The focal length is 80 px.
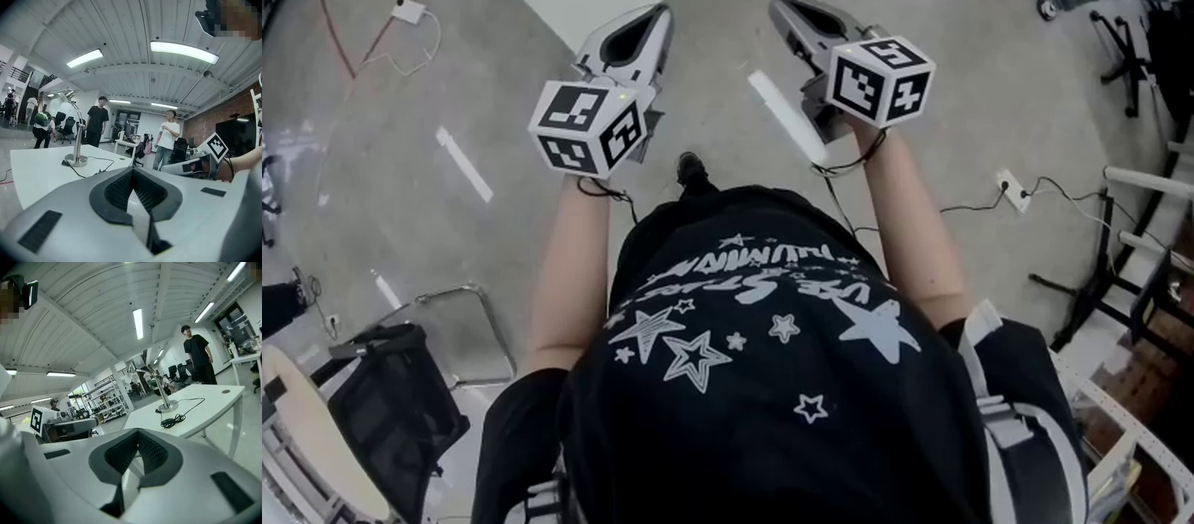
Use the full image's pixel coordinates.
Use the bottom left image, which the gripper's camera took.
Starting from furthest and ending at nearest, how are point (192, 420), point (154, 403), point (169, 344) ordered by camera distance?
point (169, 344) > point (154, 403) > point (192, 420)

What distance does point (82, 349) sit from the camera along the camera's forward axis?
2.201 m

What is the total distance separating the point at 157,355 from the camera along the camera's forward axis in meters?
4.624

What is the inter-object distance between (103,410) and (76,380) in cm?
231.5

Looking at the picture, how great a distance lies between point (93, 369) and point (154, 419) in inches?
171.49

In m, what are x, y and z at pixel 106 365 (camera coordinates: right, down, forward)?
(-1.298, -1.465, 3.913)

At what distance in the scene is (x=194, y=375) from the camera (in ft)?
6.947

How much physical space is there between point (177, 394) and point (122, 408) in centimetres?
331.3

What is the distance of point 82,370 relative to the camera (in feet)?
11.365

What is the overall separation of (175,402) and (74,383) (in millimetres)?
5182

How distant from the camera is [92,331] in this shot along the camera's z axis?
1.709 m

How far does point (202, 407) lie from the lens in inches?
12.27

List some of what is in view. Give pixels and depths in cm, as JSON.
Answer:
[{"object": "inline switch", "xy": [166, 421], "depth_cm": 33.2}]

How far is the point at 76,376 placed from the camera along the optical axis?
11.615 feet

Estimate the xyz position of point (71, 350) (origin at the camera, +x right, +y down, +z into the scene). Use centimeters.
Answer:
(-189.7, -132.0, 195.3)

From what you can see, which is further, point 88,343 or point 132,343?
point 132,343

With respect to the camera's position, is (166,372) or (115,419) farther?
(166,372)

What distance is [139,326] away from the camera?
1719mm
